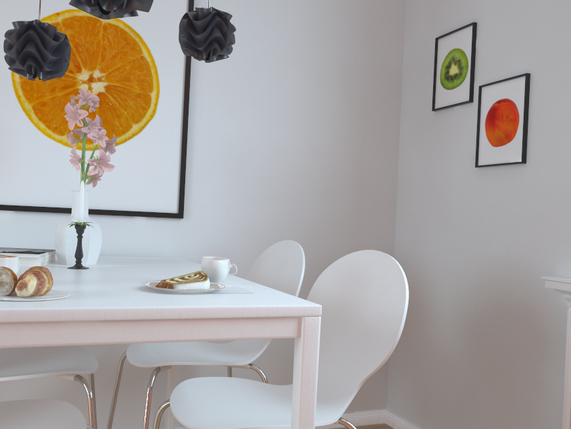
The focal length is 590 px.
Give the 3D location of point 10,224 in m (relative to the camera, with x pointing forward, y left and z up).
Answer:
(2.19, 1.03, -0.04)

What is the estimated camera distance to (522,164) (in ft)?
7.05

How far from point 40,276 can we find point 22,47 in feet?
2.35

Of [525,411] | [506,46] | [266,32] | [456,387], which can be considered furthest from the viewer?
[266,32]

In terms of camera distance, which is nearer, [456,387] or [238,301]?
[238,301]

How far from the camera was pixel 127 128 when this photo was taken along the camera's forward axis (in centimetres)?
235

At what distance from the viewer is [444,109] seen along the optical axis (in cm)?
256

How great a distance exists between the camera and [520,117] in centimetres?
216

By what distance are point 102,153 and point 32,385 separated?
1.00 meters

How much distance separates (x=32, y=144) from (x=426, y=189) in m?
1.65

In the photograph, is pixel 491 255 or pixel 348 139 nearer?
pixel 491 255

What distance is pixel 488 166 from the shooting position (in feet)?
7.51

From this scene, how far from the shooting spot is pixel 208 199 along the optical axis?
249cm

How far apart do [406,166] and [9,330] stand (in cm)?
212

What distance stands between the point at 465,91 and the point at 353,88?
541mm

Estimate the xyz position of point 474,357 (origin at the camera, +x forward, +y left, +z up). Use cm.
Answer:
(233, -74, -56)

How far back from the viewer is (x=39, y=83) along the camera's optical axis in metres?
2.22

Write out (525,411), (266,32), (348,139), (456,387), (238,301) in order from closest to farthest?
(238,301)
(525,411)
(456,387)
(266,32)
(348,139)

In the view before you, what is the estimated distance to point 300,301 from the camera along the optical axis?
130cm

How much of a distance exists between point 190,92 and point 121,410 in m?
1.33

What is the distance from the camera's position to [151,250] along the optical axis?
2401 millimetres

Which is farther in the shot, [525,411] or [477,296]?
[477,296]

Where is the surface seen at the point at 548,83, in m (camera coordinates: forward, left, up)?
(2.06, -0.91, 0.45)
